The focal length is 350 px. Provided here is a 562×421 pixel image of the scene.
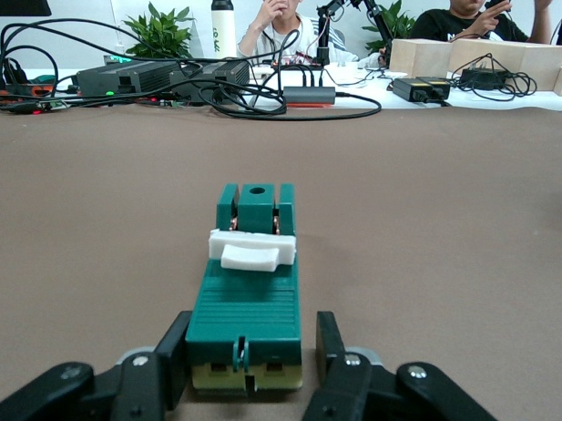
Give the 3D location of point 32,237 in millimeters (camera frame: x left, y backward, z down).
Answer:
(175, -248, 19)

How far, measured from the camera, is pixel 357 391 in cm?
9.5

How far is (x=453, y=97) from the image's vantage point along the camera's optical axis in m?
0.712

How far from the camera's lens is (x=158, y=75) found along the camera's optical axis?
0.688 meters

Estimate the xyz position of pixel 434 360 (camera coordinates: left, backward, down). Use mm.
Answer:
(-68, -154, 66)

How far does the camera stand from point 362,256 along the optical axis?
0.733 feet

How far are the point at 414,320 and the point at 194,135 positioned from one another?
1.247 ft

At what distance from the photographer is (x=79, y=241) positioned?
243mm

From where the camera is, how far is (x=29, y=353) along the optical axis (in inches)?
6.33

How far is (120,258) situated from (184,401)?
11.6 centimetres

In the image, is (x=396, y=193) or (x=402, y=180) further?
(x=402, y=180)

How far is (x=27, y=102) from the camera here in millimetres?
603

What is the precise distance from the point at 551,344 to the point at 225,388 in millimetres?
149

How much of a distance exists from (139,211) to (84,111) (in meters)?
0.429

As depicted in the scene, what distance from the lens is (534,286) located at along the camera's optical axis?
0.195m

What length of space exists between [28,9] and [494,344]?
0.897 metres

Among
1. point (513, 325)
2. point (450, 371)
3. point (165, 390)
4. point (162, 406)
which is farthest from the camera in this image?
point (513, 325)

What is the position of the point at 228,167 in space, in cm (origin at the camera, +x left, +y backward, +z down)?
(5.4, -36.4, -4.4)

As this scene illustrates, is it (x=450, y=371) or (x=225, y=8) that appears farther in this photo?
(x=225, y=8)

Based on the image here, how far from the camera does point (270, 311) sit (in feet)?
0.464

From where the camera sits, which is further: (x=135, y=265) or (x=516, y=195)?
(x=516, y=195)

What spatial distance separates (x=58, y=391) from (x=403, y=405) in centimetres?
9.8

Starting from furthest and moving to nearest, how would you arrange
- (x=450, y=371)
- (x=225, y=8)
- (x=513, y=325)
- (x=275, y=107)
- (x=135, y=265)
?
(x=225, y=8) > (x=275, y=107) > (x=135, y=265) > (x=513, y=325) > (x=450, y=371)
